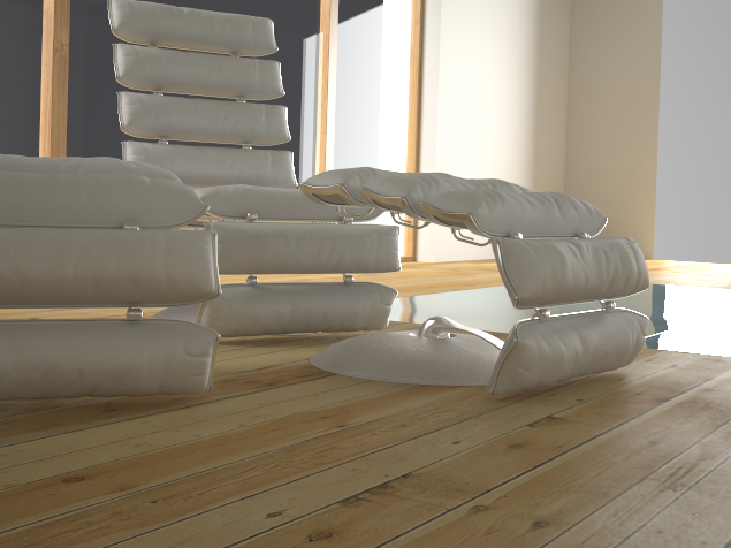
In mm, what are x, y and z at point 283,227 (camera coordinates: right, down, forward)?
(-205, -117, 2553)

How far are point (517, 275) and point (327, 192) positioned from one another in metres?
0.49

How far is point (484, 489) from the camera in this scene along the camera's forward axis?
131 cm

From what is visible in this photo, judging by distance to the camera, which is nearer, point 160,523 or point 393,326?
point 160,523

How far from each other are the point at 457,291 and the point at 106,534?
327 centimetres

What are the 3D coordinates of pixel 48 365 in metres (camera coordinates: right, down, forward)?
(-0.51, 0.15, 1.66)

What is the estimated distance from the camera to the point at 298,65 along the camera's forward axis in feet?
17.6

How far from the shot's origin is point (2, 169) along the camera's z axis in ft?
6.18

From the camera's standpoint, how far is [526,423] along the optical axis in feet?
5.64

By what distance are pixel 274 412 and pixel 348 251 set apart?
3.09 ft

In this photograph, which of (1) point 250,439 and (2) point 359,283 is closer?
(1) point 250,439

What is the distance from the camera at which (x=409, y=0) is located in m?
6.26

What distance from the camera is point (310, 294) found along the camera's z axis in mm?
2625

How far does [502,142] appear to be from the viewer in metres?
7.15

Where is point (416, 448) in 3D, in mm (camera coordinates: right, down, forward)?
(74, 256, 1517)

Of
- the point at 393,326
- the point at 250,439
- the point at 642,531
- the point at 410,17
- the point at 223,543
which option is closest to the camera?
the point at 223,543

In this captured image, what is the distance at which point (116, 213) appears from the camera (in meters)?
1.80

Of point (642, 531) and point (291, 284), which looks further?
point (291, 284)

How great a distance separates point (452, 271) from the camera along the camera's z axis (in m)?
5.64

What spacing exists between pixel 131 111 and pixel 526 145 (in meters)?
4.89

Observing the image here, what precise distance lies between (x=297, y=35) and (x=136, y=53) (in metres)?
2.39

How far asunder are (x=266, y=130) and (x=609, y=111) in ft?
17.2

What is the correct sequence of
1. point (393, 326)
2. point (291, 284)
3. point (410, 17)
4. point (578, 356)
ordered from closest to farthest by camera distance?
point (578, 356)
point (291, 284)
point (393, 326)
point (410, 17)
